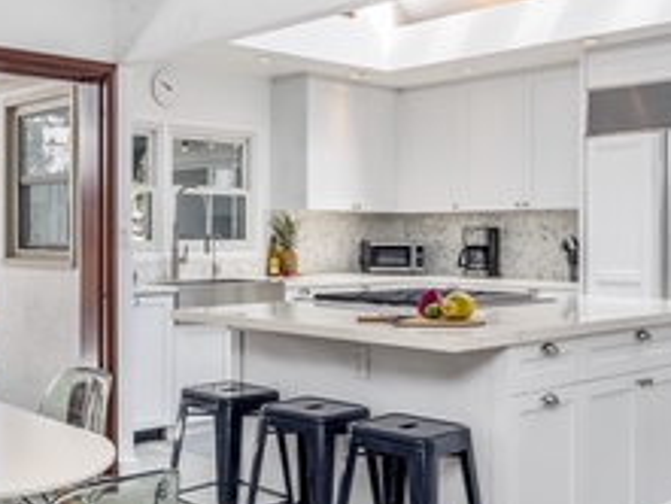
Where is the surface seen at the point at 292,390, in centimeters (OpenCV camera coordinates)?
(-19, 57, 392)

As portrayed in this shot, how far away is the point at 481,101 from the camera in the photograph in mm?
7299

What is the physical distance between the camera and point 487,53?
6507mm

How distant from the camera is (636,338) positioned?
395cm

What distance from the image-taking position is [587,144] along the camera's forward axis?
6445mm

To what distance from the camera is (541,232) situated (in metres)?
7.39

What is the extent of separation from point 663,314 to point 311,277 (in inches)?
136

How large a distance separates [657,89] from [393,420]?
361 centimetres

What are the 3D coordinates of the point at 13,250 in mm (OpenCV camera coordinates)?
(-1951, -15, 5497)

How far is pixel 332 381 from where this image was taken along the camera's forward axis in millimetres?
3780

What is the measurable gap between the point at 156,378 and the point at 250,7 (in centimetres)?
253

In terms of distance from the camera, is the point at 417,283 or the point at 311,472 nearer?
the point at 311,472

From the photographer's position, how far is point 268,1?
410 cm

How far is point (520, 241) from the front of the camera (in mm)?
7499

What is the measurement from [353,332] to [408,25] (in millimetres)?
3994

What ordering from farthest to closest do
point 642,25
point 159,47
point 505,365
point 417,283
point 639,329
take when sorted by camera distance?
point 417,283 → point 642,25 → point 159,47 → point 639,329 → point 505,365

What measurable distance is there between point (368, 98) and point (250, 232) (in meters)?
1.41

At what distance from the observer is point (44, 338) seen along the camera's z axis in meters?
5.12

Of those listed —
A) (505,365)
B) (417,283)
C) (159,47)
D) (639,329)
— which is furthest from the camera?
(417,283)

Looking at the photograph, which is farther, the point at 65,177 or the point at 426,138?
the point at 426,138

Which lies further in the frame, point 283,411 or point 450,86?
point 450,86

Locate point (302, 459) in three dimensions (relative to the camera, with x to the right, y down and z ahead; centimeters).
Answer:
(-14, 81, 368)

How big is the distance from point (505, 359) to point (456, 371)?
195 millimetres
